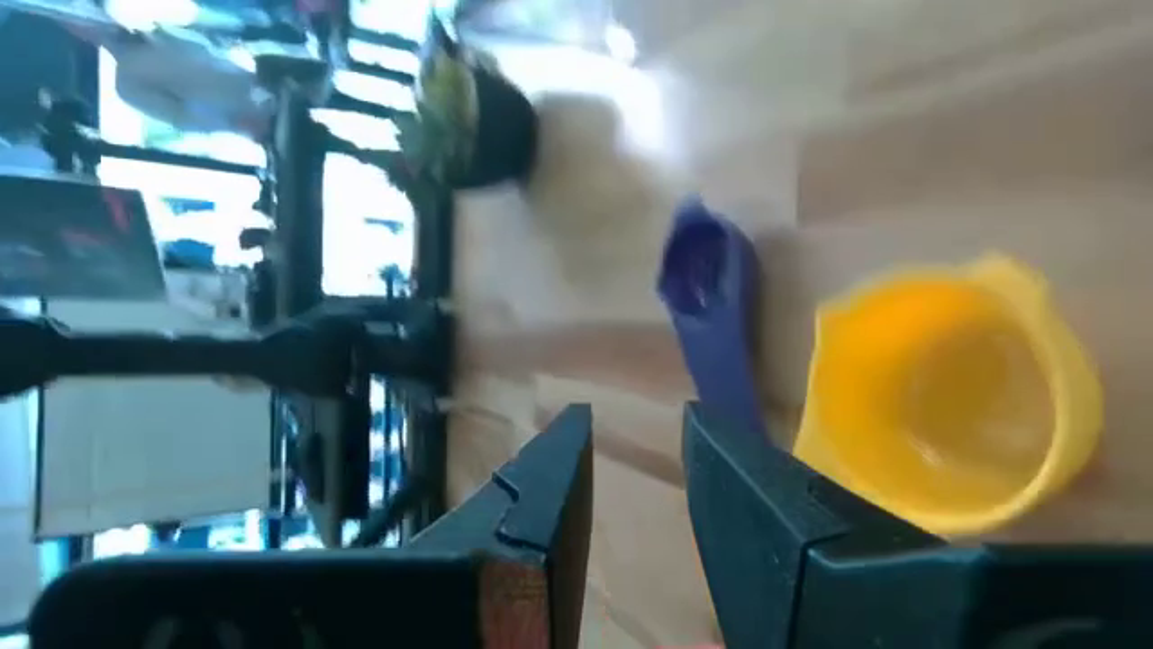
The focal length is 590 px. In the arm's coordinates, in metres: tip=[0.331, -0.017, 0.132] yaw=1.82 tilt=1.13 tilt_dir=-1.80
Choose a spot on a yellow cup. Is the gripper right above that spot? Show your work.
Yellow cup: pixel (946, 406)
Where the gripper would land: (1030, 404)
Error right in the image ≈ -0.024 m
Error up in the image ≈ -0.002 m
Image right, in the arm's axes = (cos(yaw), sin(yaw)) = (cos(1.82), sin(1.82)) = (-0.247, 0.969)
Image up, in the arm's axes = (-sin(yaw), cos(yaw)) = (-0.969, -0.247)
Move = error right * image right + error up * image up = -0.024 * (-0.247, 0.969) + (-0.002) * (-0.969, -0.247) = (0.008, -0.023) m
Goal = tip + move = (0.331, -0.017) + (0.008, -0.023) = (0.339, -0.040) m
Length of the move = sqrt(0.008^2 + (-0.023)^2) = 0.024 m
Lined up (within 0.02 m)? 0.024 >= 0.02, so no
